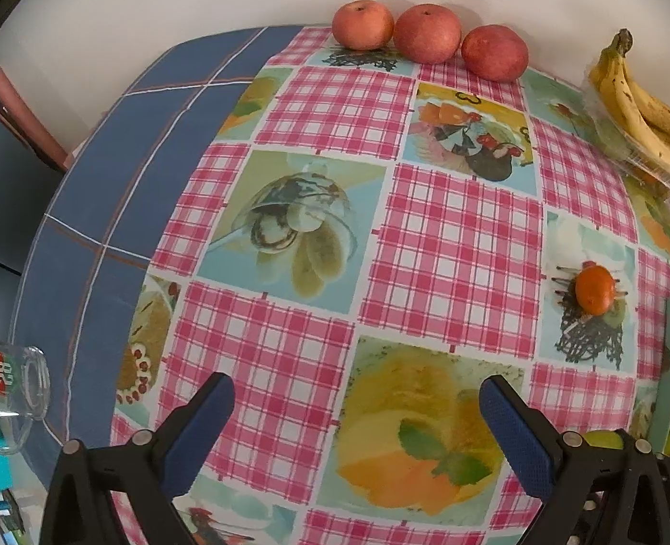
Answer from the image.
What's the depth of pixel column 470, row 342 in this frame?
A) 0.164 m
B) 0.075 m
A
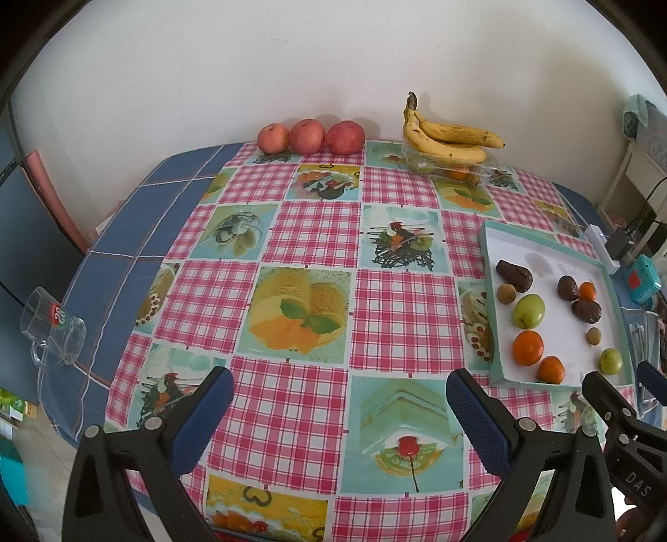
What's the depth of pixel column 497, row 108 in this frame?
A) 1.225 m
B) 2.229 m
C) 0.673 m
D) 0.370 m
D
